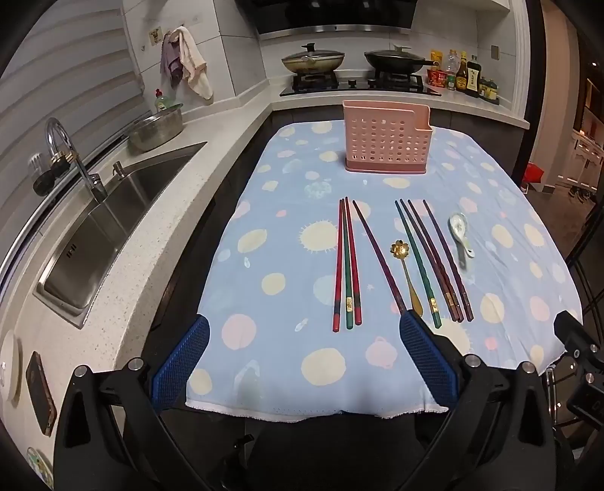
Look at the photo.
Q: How far into the scene is pixel (306, 176), counting from the camera, in m? Just the number.
A: 0.470
Q: Find the depth of pixel (310, 162). I need it in m. Just the number.
A: 0.511
Q: How much farther from the camera is pixel (293, 205) than pixel (228, 331), in m? Just the number.
A: 0.142
Q: Tell me the distance between pixel (306, 176) and pixel (160, 248). I need it in m. Just the number.
A: 0.314
Q: Depth of pixel (160, 248) from the viewer, in m? Just the number.
A: 0.298
